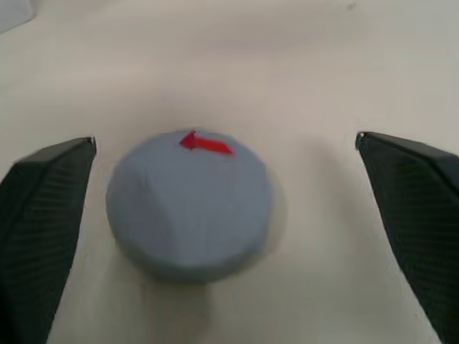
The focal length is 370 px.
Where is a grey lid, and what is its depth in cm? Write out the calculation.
Location: (189, 202)
Edge pixels: (106, 205), (272, 205)
Apparent size = 272 - 106 = 166 px
Physical size ≈ 4.6 cm
Depth = focal length × physical size / apparent size = 370 × 4.6 / 166 = 10.3 cm
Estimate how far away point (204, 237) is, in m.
0.097
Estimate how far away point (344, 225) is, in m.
0.105
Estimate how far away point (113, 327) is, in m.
0.091
